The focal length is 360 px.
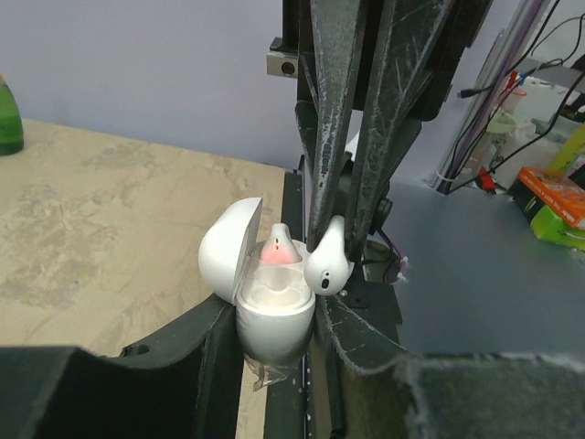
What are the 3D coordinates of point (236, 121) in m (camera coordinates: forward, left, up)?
(0.703, 0.123, 0.200)

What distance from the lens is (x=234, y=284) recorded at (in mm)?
100

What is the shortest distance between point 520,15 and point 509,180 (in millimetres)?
357

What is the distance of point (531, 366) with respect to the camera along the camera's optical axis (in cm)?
3.2

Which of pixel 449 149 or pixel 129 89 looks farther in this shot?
pixel 449 149

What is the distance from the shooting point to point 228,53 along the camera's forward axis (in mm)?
628

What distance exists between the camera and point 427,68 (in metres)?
0.130

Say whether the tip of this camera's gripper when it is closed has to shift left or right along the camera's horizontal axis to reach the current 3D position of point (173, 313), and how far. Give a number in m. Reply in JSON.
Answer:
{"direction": "left", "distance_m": 0.131}

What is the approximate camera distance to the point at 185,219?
20.68 inches

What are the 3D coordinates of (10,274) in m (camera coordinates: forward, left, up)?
(0.388, 0.317, -0.058)

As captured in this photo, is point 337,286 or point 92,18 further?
point 92,18

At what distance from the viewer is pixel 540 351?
45.5 centimetres

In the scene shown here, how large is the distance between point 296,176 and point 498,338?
428 millimetres

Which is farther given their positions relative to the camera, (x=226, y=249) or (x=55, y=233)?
(x=55, y=233)

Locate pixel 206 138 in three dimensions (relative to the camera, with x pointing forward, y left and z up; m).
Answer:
(0.725, 0.188, 0.171)

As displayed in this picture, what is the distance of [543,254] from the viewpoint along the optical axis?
0.640 metres

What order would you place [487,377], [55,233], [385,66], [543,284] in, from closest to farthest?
[487,377]
[385,66]
[55,233]
[543,284]

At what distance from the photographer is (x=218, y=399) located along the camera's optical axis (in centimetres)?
7.9

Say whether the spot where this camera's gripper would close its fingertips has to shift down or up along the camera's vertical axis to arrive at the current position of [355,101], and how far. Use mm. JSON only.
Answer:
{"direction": "up", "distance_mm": 60}

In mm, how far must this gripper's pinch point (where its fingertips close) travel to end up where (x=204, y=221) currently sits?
404

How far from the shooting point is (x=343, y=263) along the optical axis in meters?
0.099

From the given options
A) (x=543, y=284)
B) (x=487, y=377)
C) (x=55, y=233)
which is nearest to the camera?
(x=487, y=377)

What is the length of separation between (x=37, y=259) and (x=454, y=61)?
471mm

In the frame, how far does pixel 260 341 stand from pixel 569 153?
0.908 m

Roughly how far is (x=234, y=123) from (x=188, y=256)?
0.338 metres

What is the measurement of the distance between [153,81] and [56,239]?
1.174ft

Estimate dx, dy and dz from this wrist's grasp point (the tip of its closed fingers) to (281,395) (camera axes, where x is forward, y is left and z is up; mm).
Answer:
(202, 9, -146)
